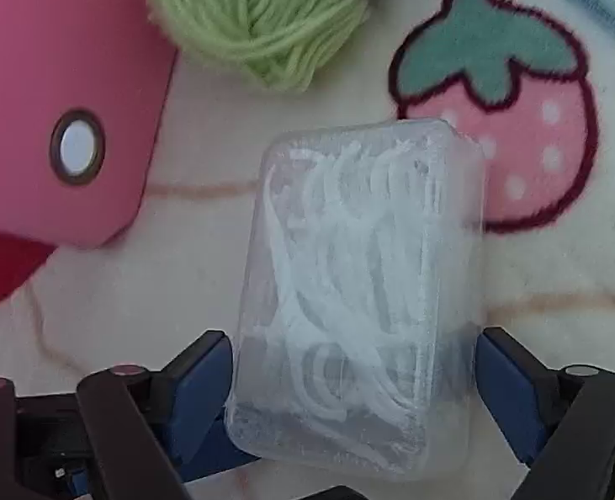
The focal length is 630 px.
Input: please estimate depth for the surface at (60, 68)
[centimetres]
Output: 17.1 cm
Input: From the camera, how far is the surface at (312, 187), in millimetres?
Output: 134 mm
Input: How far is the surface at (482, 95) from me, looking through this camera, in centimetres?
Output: 16.5 cm
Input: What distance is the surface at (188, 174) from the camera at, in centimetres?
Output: 20.4 cm
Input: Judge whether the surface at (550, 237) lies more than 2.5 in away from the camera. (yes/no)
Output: Yes
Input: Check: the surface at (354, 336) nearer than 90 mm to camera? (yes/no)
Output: No
